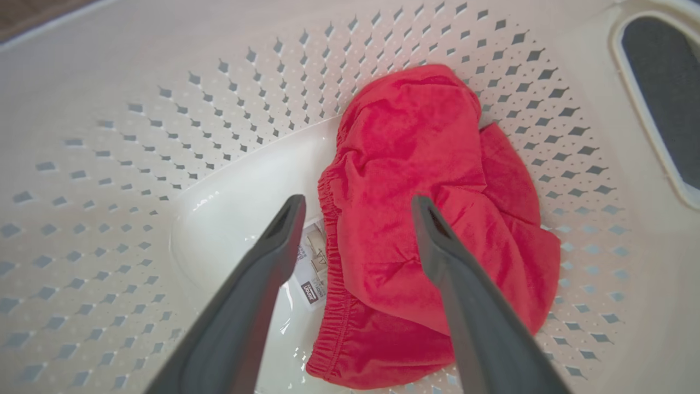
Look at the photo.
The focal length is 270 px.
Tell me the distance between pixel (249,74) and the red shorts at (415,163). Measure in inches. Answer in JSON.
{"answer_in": 4.3}
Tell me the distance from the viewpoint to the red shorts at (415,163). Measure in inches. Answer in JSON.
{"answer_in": 6.7}
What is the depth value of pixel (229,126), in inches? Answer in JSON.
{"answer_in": 6.4}
